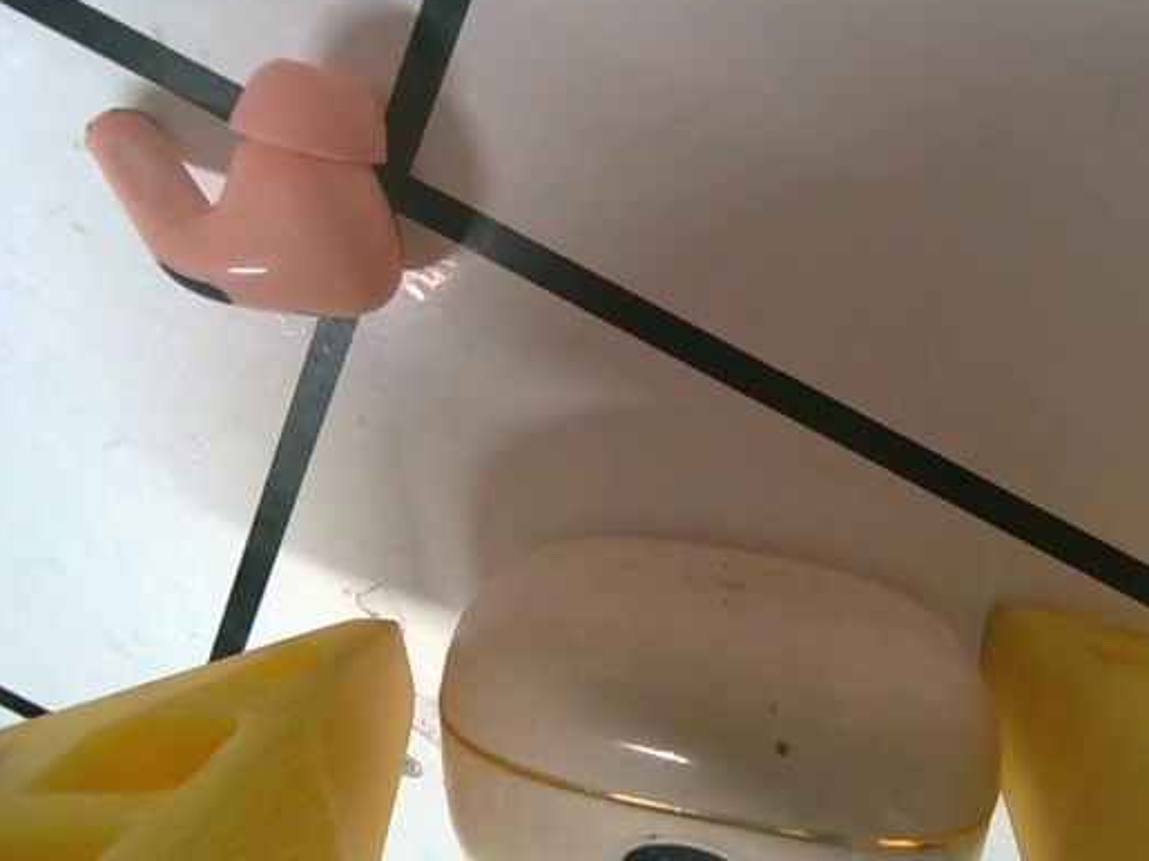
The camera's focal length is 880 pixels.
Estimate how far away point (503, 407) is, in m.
0.09
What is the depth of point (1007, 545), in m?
0.09
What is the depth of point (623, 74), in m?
0.07
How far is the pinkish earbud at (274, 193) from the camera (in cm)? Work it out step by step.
Actual size: about 2.2 cm
Endpoints: (128, 216), (377, 178)
Size in pixels = sqrt((377 - 128)^2 + (216 - 178)^2) = 252 px
Depth = focal length * actual size / size in pixels = 880 * 2.2 / 252 = 7.7 cm
